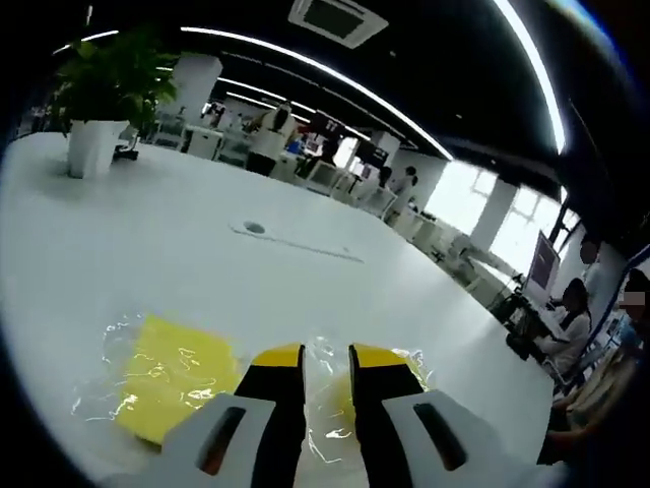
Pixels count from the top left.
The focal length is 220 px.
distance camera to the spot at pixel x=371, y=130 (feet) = 20
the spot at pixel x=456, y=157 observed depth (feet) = 15
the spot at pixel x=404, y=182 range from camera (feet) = 11
